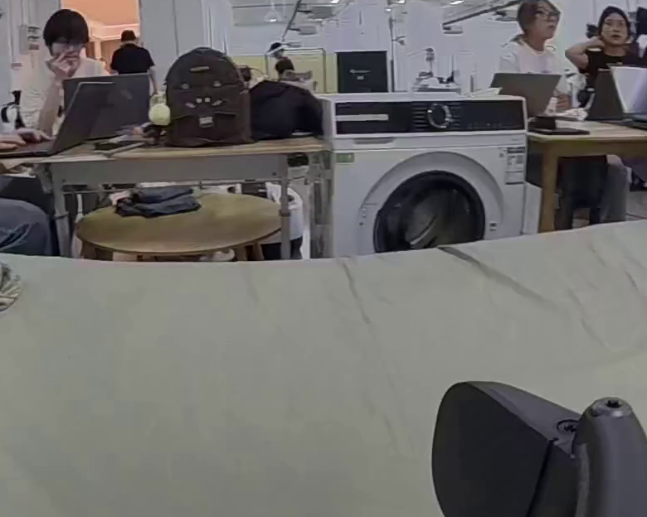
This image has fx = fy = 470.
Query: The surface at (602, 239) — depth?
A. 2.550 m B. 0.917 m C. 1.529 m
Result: B
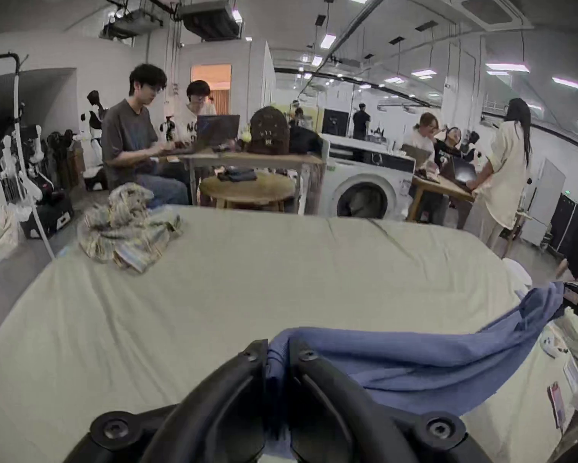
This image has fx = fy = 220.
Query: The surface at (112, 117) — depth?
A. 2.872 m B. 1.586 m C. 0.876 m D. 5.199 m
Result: C
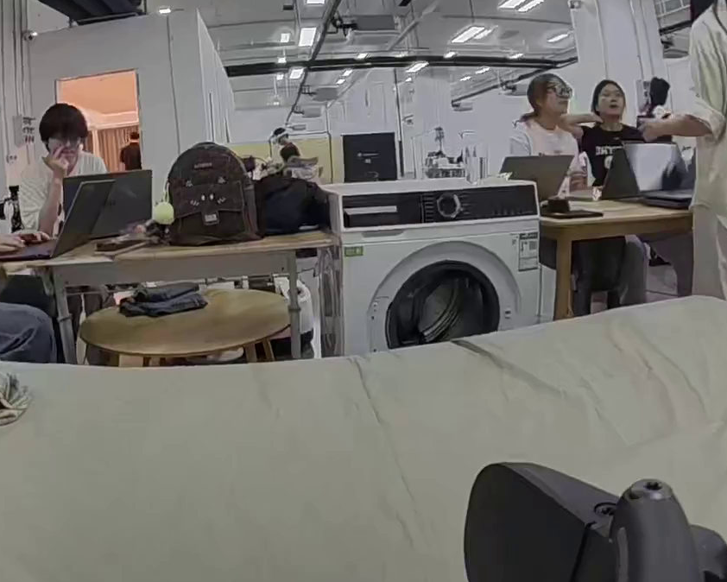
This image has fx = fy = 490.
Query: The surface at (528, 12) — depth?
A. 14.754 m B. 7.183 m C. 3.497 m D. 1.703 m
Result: B
